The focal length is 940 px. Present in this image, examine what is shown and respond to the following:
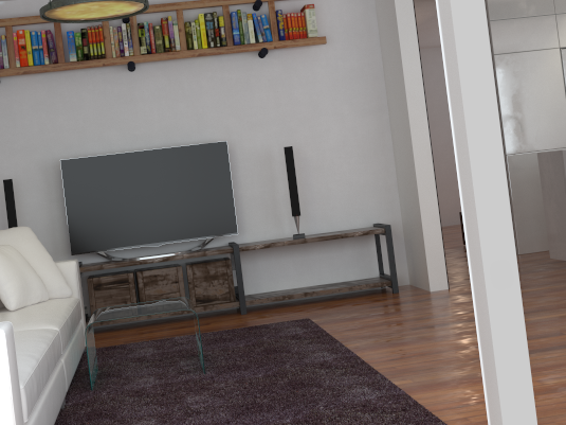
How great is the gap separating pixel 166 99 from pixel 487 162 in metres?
5.07

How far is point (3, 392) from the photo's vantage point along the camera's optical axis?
112 inches

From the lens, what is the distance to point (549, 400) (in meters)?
3.59

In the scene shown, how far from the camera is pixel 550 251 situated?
7550 mm

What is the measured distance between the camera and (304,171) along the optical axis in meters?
7.26

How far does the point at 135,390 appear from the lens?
4543 millimetres

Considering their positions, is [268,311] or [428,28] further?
[428,28]

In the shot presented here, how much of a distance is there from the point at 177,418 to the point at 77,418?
1.68 ft

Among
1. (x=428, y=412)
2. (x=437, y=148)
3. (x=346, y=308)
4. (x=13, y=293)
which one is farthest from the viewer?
(x=437, y=148)

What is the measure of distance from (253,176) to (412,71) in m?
1.44

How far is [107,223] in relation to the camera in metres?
6.87

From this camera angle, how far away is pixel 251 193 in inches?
284

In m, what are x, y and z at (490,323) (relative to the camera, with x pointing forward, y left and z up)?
(2.29, -0.50, -0.27)

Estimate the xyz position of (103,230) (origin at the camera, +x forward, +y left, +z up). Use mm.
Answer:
(6866, 1317, -130)

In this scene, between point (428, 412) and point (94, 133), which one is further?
point (94, 133)

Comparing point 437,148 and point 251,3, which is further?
point 437,148

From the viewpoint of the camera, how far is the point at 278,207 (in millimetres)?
7242

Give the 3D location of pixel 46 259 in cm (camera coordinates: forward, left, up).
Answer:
(556, 140, -27)

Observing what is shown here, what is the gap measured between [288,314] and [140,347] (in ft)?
3.97

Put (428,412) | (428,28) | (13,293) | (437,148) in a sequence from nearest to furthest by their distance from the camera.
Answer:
(428,412), (13,293), (428,28), (437,148)

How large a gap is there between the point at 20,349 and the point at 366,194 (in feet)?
13.3

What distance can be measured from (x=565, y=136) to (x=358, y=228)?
250 cm

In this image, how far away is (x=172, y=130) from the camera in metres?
7.11
